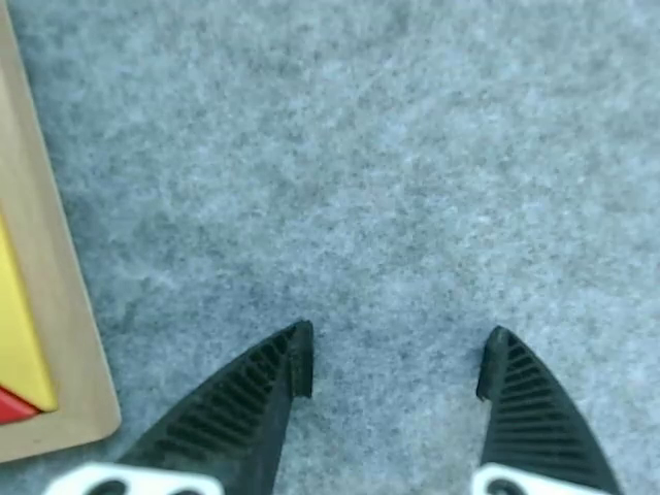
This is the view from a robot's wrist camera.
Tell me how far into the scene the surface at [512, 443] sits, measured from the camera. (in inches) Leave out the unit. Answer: 3.3
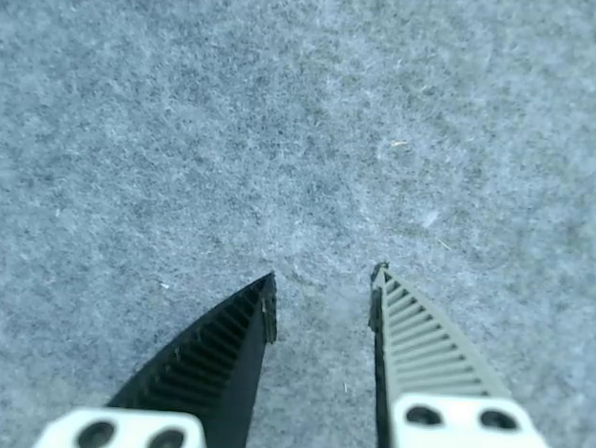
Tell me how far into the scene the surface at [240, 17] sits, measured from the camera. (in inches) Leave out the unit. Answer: 5.1
